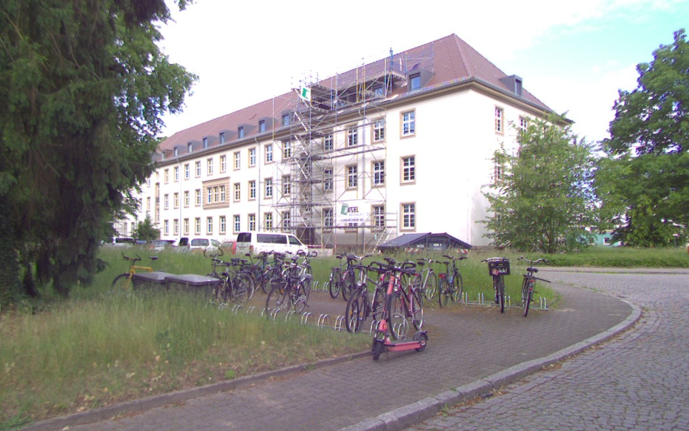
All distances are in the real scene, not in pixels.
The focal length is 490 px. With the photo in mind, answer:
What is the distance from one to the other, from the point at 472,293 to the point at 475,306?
1232mm

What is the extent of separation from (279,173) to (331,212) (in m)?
11.7

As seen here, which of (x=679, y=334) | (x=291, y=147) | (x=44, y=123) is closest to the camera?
(x=44, y=123)

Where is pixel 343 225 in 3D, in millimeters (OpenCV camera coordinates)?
(-141, 767, 38965)

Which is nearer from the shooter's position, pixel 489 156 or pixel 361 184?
pixel 489 156

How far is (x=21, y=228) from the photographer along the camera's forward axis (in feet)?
31.2

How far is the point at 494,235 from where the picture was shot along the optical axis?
111ft

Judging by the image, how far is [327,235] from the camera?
4436 cm

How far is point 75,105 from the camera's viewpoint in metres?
7.44

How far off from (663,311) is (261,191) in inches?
1703

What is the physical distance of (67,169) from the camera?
7379mm

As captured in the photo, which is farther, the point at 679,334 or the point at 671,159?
the point at 671,159

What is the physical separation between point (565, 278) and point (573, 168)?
12.5 meters

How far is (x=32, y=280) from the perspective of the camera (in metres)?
9.61

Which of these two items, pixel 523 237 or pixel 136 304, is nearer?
pixel 136 304

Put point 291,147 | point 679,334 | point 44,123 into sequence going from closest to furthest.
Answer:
point 44,123 < point 679,334 < point 291,147

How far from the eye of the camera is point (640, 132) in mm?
43642

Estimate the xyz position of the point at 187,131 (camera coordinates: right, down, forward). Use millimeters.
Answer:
(-25049, -12970, 76747)

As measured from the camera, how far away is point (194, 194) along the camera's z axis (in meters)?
61.2

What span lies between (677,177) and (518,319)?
128ft

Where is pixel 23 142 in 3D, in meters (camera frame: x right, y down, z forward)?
(-4.75, -1.05, 6.89)

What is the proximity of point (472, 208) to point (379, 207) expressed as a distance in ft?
26.8

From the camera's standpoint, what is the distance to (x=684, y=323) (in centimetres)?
959
